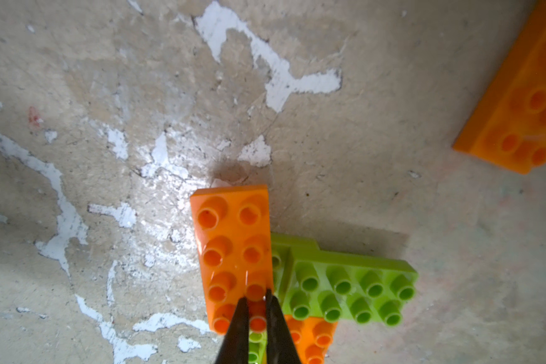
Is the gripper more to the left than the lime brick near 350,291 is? Yes.
